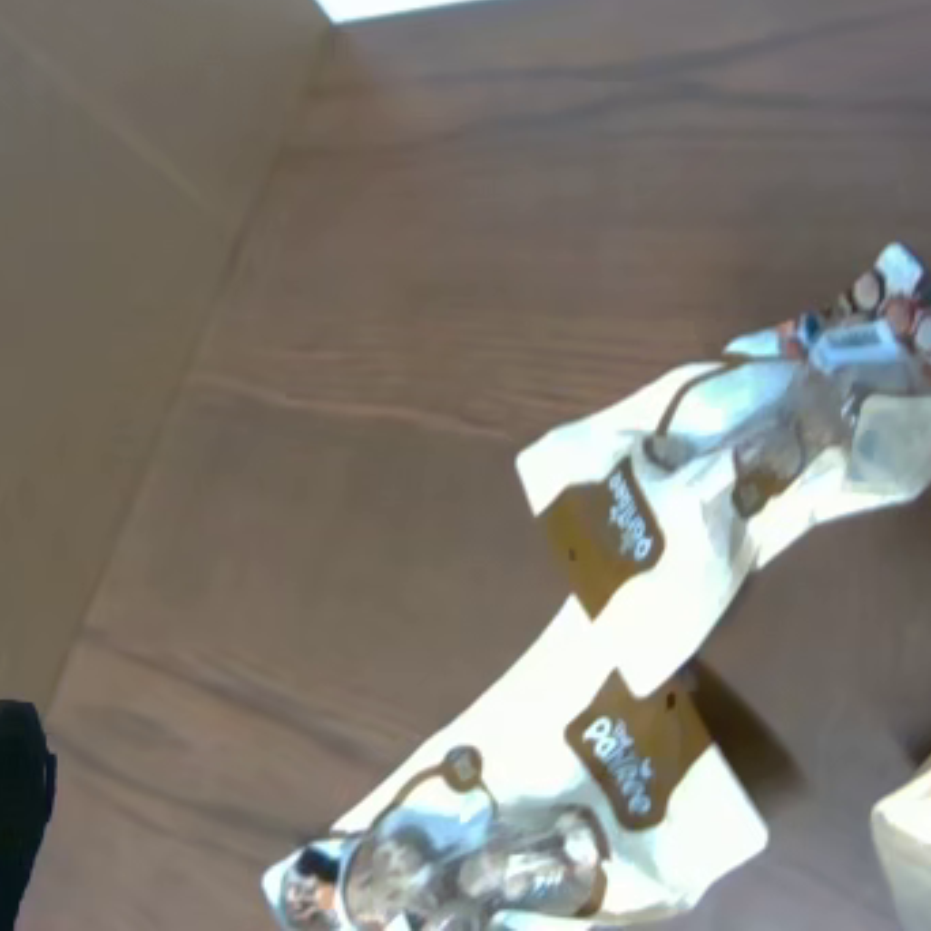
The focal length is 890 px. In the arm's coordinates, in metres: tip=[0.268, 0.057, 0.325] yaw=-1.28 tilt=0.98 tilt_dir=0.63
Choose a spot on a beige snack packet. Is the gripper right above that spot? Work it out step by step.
Beige snack packet: pixel (790, 436)
Where the gripper would land: (814, 835)
Error right in the image: about 0.018 m, after correcting for the viewing angle (in raw pixels, the point is left of the landing spot)
Error up in the image: about 0.167 m
Image right, in the arm's axes = (cos(yaw), sin(yaw)) = (cos(-1.28), sin(-1.28)) = (0.287, -0.958)
Image up, in the arm's axes = (-sin(yaw), cos(yaw)) = (0.958, 0.287)
Move = error right * image right + error up * image up = 0.018 * (0.287, -0.958) + 0.167 * (0.958, 0.287) = (0.165, 0.031) m
New position = tip + move = (0.268, 0.057) + (0.165, 0.031) = (0.433, 0.088) m
Distance to move = sqrt(0.165^2 + 0.031^2) = 0.168 m
Lined up (within 0.02 m)? 0.168 >= 0.02, so no
